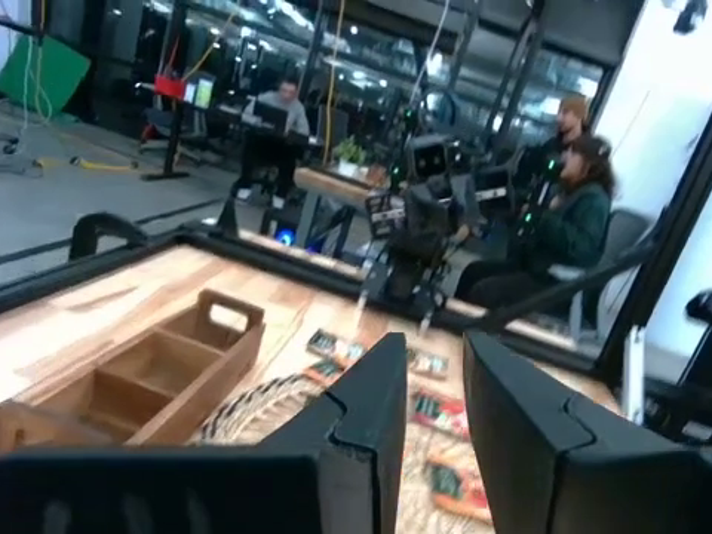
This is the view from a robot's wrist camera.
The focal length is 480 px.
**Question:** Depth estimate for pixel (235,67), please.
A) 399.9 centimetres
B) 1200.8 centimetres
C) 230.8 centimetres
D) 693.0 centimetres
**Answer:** A

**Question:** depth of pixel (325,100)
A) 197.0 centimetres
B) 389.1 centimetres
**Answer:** B

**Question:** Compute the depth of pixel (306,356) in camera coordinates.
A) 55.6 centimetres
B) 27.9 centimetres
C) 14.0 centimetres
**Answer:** A

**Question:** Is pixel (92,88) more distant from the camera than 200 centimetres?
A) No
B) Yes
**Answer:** B

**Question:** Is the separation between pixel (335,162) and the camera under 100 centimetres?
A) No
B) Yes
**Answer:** A

